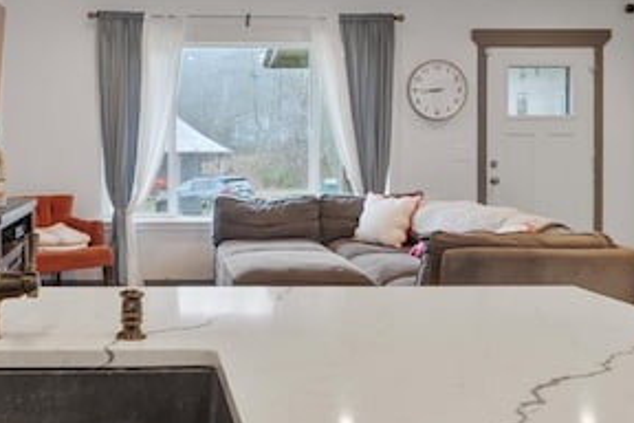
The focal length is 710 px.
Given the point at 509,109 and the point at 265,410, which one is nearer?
the point at 265,410

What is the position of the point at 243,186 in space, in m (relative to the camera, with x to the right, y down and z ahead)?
(-0.60, -0.20, 5.68)

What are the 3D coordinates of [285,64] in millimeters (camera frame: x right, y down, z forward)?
(-263, -1174, 5679)

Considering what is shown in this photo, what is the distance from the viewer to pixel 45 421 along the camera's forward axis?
3.33 feet

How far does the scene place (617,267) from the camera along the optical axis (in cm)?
328

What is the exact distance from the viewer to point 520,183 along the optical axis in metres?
5.99

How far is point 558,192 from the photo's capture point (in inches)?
238

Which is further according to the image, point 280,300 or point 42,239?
point 42,239

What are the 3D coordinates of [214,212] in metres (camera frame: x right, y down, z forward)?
(-0.77, 0.01, 5.27)

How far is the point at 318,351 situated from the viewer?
42.3 inches

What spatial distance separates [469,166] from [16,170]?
352cm

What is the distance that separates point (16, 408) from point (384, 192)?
4819 millimetres

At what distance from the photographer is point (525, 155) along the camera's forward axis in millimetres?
5983

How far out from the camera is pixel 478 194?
232 inches

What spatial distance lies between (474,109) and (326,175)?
124cm

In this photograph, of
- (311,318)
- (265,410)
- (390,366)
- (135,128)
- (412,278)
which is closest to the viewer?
(265,410)

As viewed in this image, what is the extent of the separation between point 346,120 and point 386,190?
62 cm

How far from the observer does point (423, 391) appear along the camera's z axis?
934 mm

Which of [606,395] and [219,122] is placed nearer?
[606,395]

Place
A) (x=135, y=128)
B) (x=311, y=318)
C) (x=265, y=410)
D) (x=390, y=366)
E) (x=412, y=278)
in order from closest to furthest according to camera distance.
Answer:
(x=265, y=410)
(x=390, y=366)
(x=311, y=318)
(x=412, y=278)
(x=135, y=128)

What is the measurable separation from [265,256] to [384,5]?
2441 millimetres

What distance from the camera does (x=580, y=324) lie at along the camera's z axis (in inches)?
52.6

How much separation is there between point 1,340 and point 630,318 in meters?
1.07
